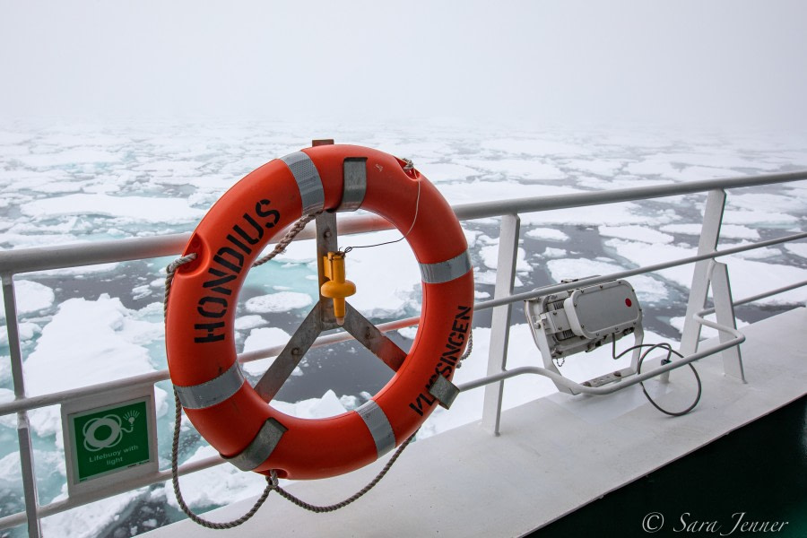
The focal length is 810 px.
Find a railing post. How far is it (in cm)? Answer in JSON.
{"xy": [500, 320], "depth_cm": 237.8}
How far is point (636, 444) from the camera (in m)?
2.495
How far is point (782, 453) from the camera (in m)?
2.488
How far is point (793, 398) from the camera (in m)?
2.811
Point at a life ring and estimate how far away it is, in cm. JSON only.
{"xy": [228, 273], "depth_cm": 165.0}
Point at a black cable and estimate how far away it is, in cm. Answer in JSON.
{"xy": [663, 361], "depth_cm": 292.7}
